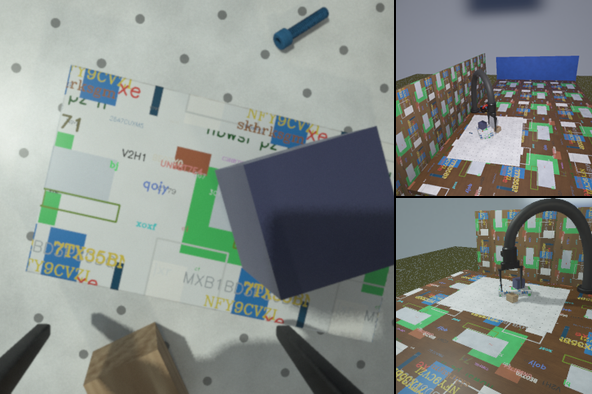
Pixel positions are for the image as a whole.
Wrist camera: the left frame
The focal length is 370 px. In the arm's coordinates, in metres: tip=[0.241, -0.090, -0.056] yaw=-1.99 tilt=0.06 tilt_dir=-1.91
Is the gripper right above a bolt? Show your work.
Bolt: pixel (298, 28)
Spot straight below the gripper: (158, 299)
Error right in the image ≈ 0.071 m
Error up in the image ≈ 0.140 m
Image right, in the arm's axes = (cos(yaw), sin(yaw)) = (cos(-1.99), sin(-1.99)) = (-0.407, -0.913)
Image up, in the arm's axes = (-sin(yaw), cos(yaw)) = (0.913, -0.407)
Move = error right * image right + error up * image up = 0.071 * (-0.407, -0.913) + 0.140 * (0.913, -0.407) = (0.099, -0.122) m
Goal = tip + move = (0.241, -0.090) + (0.099, -0.122) = (0.340, -0.212) m
Length of the move = sqrt(0.099^2 + (-0.122)^2) = 0.157 m
Lined up (within 0.02 m)? 0.157 >= 0.02, so no
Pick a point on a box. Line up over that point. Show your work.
Box: pixel (170, 207)
Spot straight below the gripper: (158, 299)
Error right in the image ≈ 0.004 m
Error up in the image ≈ 0.051 m
Image right, in the arm's axes = (cos(yaw), sin(yaw)) = (cos(-1.99), sin(-1.99)) = (-0.407, -0.913)
Image up, in the arm's axes = (-sin(yaw), cos(yaw)) = (0.913, -0.407)
Move = error right * image right + error up * image up = 0.004 * (-0.407, -0.913) + 0.051 * (0.913, -0.407) = (0.045, -0.024) m
Goal = tip + move = (0.241, -0.090) + (0.045, -0.024) = (0.286, -0.114) m
Length of the move = sqrt(0.045^2 + (-0.024)^2) = 0.051 m
Lined up before moving (within 0.02 m)? 0.051 >= 0.02, so no
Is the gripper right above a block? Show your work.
Block: pixel (134, 366)
Spot straight below the gripper: (158, 299)
Error right in the image ≈ -0.012 m
Error up in the image ≈ -0.020 m
Image right, in the arm's axes = (cos(yaw), sin(yaw)) = (cos(-1.99), sin(-1.99)) = (-0.407, -0.913)
Image up, in the arm's axes = (-sin(yaw), cos(yaw)) = (0.913, -0.407)
Move = error right * image right + error up * image up = -0.012 * (-0.407, -0.913) + (-0.020) * (0.913, -0.407) = (-0.013, 0.019) m
Goal = tip + move = (0.241, -0.090) + (-0.013, 0.019) = (0.228, -0.071) m
Length of the move = sqrt((-0.013)^2 + 0.019^2) = 0.023 m
Lined up (within 0.02 m)? 0.023 >= 0.02, so no
